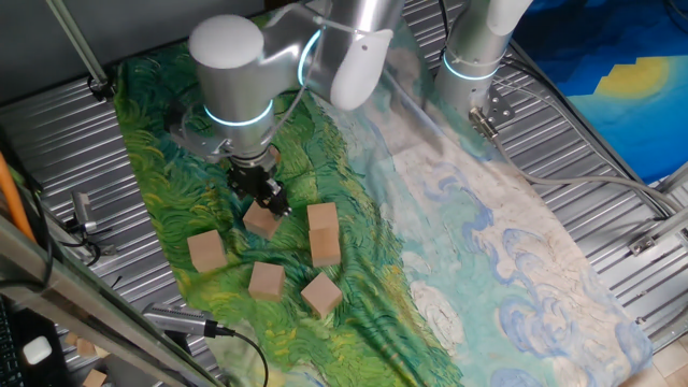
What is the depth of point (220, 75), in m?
0.64
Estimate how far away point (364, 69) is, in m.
0.67
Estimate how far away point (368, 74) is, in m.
0.68
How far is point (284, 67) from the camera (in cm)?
68.2
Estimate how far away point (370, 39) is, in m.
0.65
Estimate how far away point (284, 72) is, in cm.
69.0
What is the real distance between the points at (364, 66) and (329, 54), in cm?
5.0
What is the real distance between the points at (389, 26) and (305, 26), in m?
0.12
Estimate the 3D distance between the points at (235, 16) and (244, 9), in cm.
1.9
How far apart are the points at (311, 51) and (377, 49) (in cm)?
9.1
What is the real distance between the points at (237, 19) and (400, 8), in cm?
21.1
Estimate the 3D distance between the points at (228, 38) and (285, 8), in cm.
13.7
